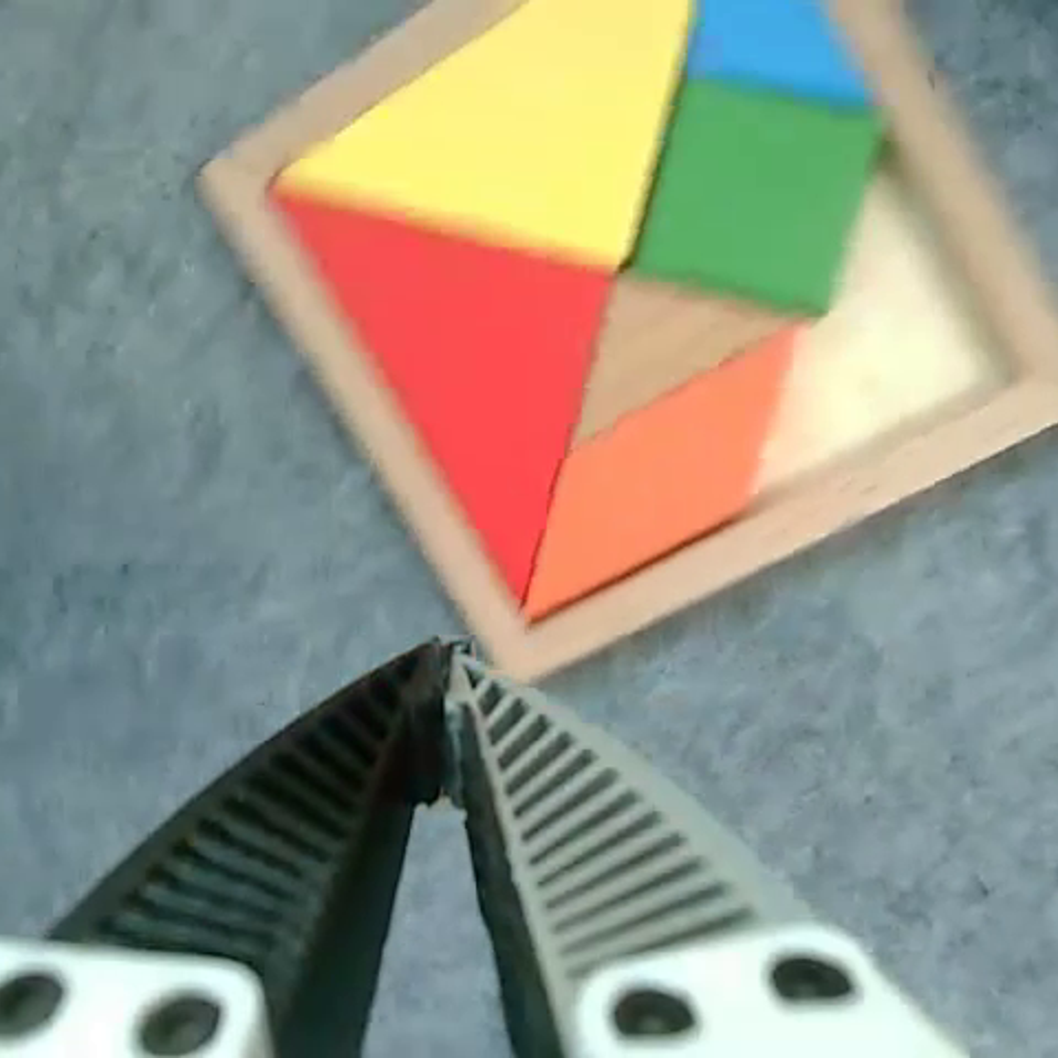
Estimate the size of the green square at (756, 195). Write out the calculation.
True size ≈ 3.4 cm
Edges: (731, 292), (783, 96)
Size in pixels = √((783 − 731)² + (292 − 96)²) = 203 px
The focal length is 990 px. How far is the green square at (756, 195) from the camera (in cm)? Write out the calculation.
Depth = focal length × true size ÷ size in pixels = 990 × 3.4 ÷ 203 = 16.6 cm
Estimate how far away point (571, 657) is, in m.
0.196
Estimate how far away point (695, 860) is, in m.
0.088
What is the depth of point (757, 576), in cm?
19.6
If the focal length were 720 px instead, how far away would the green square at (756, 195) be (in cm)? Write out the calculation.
Depth = focal length × true size ÷ size in pixels = 720 × 3.4 ÷ 203 = 12.1 cm
